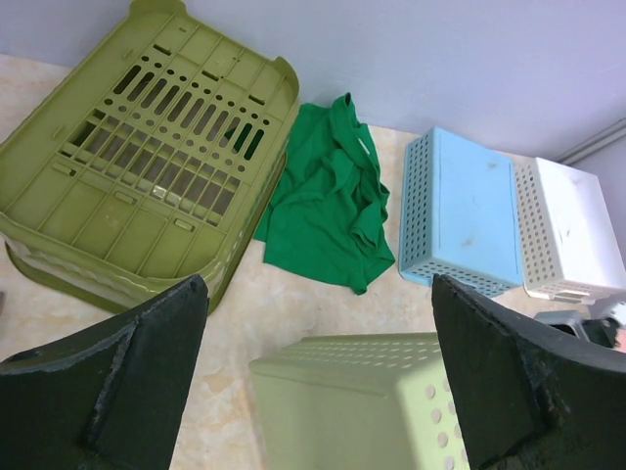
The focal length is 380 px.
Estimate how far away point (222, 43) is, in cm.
50.2
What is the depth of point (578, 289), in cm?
74.4
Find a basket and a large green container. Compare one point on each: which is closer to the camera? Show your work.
Basket: pixel (142, 171), depth ≈ 39.9 cm
Large green container: pixel (346, 401), depth ≈ 32.3 cm
Comparison: 32.3 < 39.9
Closer: large green container
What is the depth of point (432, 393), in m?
0.275
